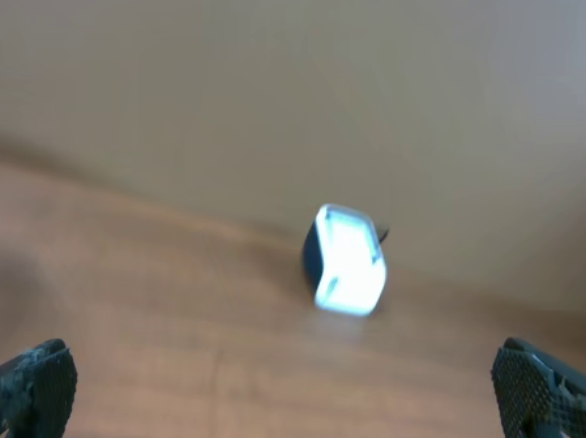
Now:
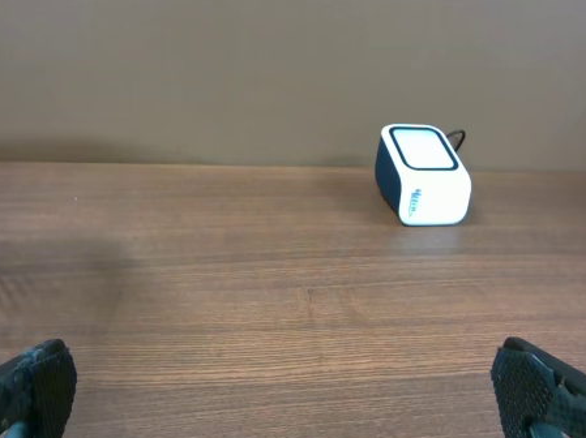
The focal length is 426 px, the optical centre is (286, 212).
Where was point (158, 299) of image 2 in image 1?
[62, 334]
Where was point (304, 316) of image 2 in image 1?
[207, 381]
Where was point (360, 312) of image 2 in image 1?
[261, 387]
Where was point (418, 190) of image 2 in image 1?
[337, 279]
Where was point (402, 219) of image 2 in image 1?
[317, 302]
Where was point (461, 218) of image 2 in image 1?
[369, 312]
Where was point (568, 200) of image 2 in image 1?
[460, 314]
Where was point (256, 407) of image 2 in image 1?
out of view
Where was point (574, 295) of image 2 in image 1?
[449, 406]
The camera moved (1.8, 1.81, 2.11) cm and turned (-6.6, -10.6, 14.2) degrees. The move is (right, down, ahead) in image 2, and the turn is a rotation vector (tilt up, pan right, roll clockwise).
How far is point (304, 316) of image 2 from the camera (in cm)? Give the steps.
Match in image 1: (207, 381)
Lens distortion: small
With the camera's turn undone = (207, 381) rotated by (6.6, 10.6, -14.2) degrees = (323, 330)
Disparity in x = 323 - 304 = 19 px
Pixels from centre = 323 - 286 = 37 px
Depth = (focal length × move right - pixels from centre × move ahead) / disparity = (426 × 1.8 - 37 × 2.11) / 19 = (766.8 - 78.07) / 19 = 688.73 / 19 = 36.2 cm
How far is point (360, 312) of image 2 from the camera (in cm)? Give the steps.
Match in image 1: (261, 387)
Lens distortion: small
With the camera's turn undone = (261, 387) rotated by (6.6, 10.6, -14.2) degrees = (376, 326)
Disparity in x = 376 - 360 = 16 px
Pixels from centre = 376 - 286 = 90 px
Depth = (focal length × move right - pixels from centre × move ahead) / disparity = (426 × 1.8 - 90 × 2.11) / 16 = (766.8 - 189.9) / 16 = 576.9 / 16 = 36.1 cm
